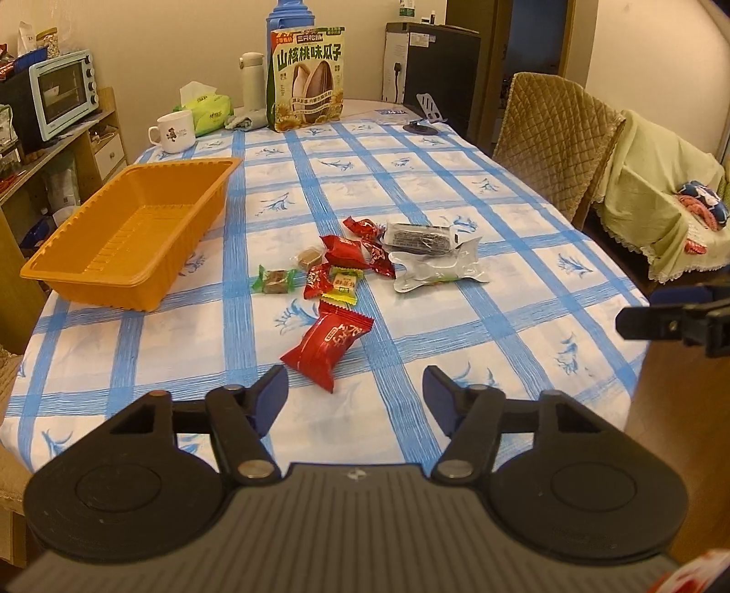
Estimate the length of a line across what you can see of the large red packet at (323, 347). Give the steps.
Real size ≈ 6.2 cm
Endpoints: (306, 376), (346, 310)
Size in the image = √((346 − 306)² + (376 − 310)²) = 77 px
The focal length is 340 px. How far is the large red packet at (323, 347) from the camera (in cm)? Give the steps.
Depth = focal length × real size / size in the image = 340 × 6.2 / 77 = 27.4 cm
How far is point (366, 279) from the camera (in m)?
0.35
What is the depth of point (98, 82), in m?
0.94
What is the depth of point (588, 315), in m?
0.32
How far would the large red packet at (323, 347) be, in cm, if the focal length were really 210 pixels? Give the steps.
Depth = focal length × real size / size in the image = 210 × 6.2 / 77 = 16.9 cm
